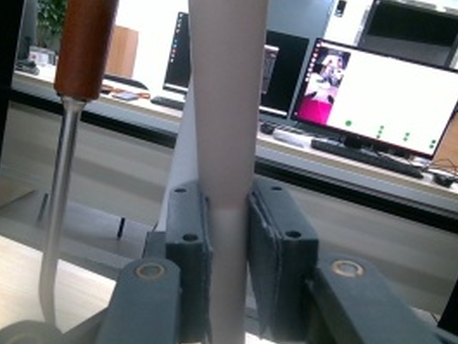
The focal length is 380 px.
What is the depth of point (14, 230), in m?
1.860
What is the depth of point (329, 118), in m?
1.598
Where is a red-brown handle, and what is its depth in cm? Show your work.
Pixel: (78, 37)
Edges: (62, 32), (110, 42)
Apparent size = √((110 − 62)² + (42 − 32)²) = 49 px
True size ≈ 1.7 cm
Depth = focal length × true size / apparent size = 380 × 1.7 / 49 = 13.2 cm
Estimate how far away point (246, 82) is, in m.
0.084
